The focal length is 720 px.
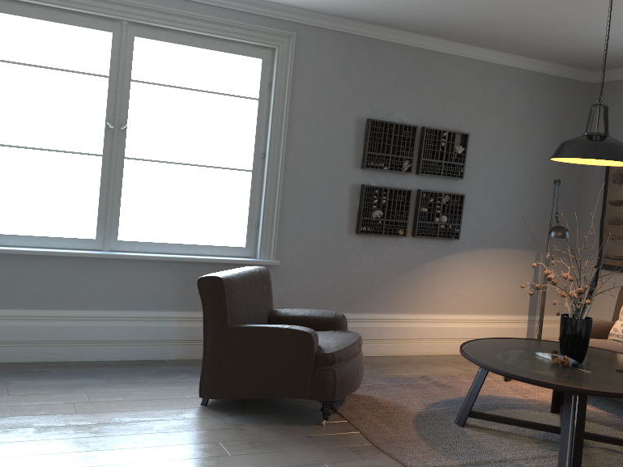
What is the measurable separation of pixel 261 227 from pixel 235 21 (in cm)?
157

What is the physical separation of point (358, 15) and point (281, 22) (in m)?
0.60

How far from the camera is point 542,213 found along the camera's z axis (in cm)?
678

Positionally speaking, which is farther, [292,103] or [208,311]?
[292,103]

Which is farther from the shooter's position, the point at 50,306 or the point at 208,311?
the point at 50,306

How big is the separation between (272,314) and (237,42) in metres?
2.12

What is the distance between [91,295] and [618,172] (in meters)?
4.68

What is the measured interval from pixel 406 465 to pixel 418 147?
319 cm

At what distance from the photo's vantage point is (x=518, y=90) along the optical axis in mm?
6538

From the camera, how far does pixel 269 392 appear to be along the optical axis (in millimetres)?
4198

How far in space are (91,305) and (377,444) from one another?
7.82 feet

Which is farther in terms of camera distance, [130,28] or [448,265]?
[448,265]

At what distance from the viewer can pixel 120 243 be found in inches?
206

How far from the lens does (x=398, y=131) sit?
5.97 m

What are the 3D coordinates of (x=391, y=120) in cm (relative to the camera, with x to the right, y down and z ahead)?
(68, -95, 602)

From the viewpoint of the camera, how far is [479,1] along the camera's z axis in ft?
15.8

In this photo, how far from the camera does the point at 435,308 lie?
251 inches

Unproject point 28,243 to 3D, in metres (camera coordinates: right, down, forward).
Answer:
(-1.94, 0.07, 4.99)

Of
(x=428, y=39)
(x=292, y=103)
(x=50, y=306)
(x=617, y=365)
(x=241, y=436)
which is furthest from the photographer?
(x=428, y=39)

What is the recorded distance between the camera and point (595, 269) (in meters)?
6.74

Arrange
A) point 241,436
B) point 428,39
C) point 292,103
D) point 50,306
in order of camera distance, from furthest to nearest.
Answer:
1. point 428,39
2. point 292,103
3. point 50,306
4. point 241,436

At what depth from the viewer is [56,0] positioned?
4.87 meters

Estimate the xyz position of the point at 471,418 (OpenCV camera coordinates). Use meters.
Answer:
(1.00, 1.16, 4.50)
